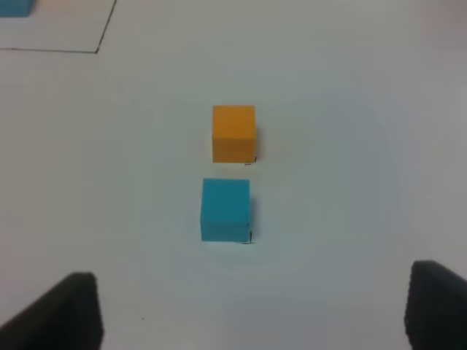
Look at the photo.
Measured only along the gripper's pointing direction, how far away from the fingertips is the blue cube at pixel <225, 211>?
The blue cube at pixel <225, 211> is 0.227 m ahead.
